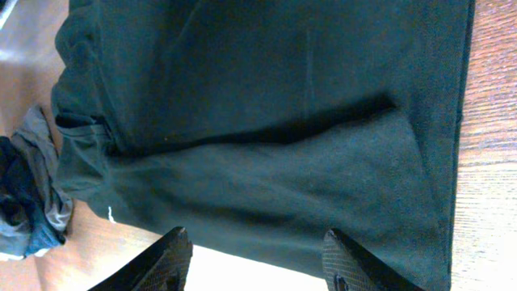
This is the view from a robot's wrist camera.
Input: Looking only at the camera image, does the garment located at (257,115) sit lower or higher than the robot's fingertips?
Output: higher
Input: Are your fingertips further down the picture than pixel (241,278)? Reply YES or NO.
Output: NO
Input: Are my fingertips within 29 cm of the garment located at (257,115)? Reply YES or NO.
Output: YES
